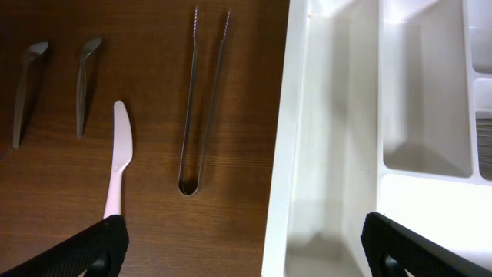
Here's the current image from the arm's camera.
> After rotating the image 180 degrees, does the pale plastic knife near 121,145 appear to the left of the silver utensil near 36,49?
yes
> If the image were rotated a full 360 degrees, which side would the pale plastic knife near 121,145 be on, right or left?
left
